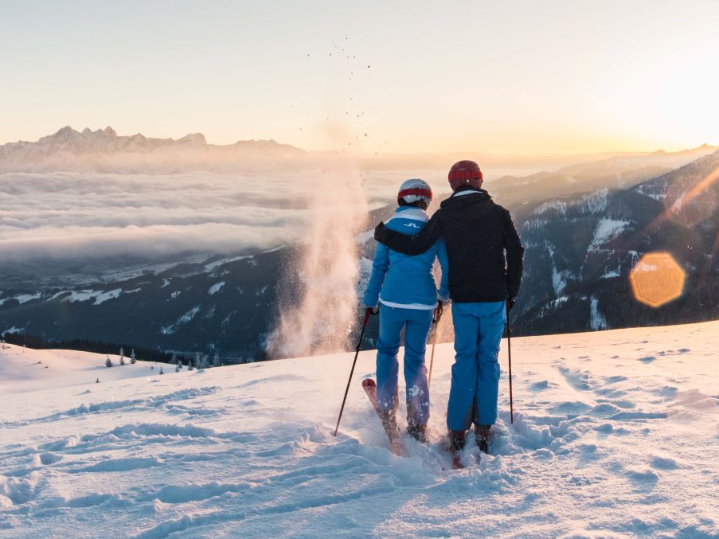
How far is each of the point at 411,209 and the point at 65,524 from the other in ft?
15.9

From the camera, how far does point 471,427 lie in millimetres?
8253

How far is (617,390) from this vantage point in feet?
33.5

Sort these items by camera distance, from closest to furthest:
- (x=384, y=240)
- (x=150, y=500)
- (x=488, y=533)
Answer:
(x=488, y=533)
(x=150, y=500)
(x=384, y=240)

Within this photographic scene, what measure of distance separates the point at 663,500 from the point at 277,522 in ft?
10.8

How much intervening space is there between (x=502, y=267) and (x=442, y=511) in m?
2.95

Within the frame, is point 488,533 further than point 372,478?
No

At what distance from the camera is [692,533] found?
16.9 feet

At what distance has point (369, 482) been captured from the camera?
690cm

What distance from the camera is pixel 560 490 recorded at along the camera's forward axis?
6.38m

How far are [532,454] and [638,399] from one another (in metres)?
2.77

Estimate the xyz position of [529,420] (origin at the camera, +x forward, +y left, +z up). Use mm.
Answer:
(8810, -2256, -1950)

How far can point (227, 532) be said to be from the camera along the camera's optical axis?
5920 millimetres

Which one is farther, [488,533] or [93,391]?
[93,391]

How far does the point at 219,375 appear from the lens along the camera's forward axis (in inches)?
638

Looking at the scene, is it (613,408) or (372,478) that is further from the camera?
(613,408)

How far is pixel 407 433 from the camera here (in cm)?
863

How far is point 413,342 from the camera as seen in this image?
8514mm

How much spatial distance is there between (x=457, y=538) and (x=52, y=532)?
3381mm

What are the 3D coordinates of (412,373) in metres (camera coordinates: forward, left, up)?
(8.38, -0.71, -1.26)

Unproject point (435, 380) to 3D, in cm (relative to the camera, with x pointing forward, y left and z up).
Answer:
(1166, -137, -188)

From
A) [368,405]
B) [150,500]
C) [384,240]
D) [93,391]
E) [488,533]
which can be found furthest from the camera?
[93,391]

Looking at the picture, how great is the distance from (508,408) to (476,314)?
2.37 m
